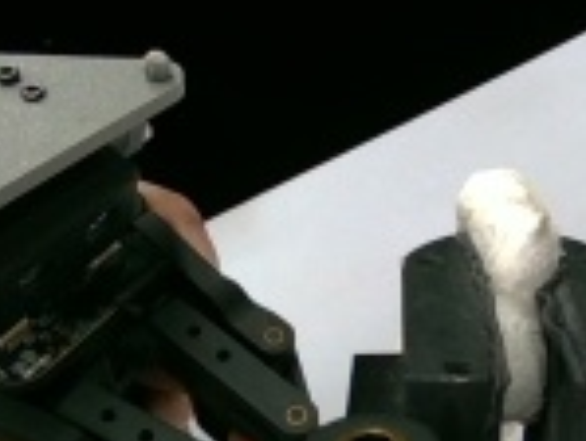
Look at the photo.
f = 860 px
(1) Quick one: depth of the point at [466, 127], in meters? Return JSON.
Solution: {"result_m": 0.469}
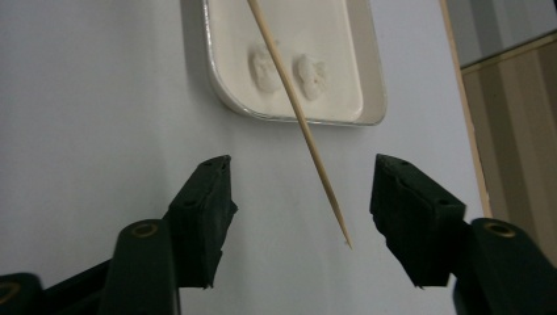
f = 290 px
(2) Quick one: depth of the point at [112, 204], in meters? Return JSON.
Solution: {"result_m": 0.114}
